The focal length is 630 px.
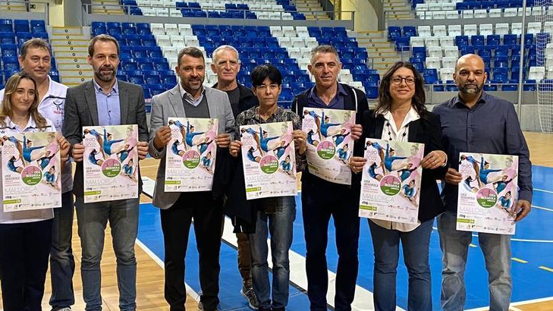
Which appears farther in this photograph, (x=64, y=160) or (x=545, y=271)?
(x=545, y=271)

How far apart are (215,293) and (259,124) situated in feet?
3.63

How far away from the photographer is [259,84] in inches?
138

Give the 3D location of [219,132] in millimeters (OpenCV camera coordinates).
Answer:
(-336, -137, 3673)

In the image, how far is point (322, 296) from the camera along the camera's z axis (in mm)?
3770

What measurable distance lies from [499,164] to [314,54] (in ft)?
3.82

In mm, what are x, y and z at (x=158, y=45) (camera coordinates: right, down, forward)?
(-3300, -3075, 17286)

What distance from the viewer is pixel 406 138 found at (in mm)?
3357

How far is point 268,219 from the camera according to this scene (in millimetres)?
3716

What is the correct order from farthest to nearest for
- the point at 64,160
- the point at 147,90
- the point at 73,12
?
the point at 73,12 → the point at 147,90 → the point at 64,160

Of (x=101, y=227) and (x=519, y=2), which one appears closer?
(x=101, y=227)

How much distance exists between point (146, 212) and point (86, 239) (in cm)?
372

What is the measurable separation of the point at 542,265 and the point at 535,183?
13.5 ft

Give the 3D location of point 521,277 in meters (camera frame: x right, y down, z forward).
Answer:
(1.84, 0.91, 4.91)

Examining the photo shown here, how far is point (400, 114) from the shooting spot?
11.2 feet

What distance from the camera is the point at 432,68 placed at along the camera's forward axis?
18462 millimetres

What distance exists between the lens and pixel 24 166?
316 cm

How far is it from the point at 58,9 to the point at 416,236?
2230 centimetres

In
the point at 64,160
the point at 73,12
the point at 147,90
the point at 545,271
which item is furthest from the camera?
the point at 73,12

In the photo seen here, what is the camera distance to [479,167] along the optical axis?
11.0ft

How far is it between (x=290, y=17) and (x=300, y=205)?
13363 mm

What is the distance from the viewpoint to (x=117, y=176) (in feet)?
11.2

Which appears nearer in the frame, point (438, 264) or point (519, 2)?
point (438, 264)
